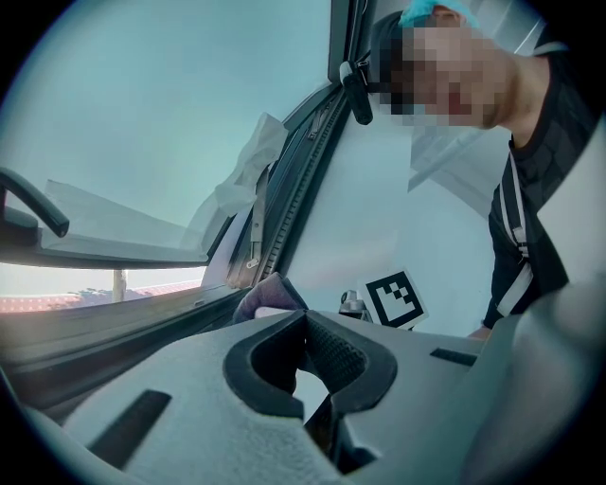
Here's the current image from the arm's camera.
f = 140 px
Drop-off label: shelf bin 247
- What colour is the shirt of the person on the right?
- Black
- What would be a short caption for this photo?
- Gripper working beside an open window
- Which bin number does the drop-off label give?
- The label gives bin number 247.
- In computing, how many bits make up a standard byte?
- Eight bits
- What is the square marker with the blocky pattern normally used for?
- It helps a camera track position and orientation.
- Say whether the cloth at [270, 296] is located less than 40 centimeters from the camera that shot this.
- yes
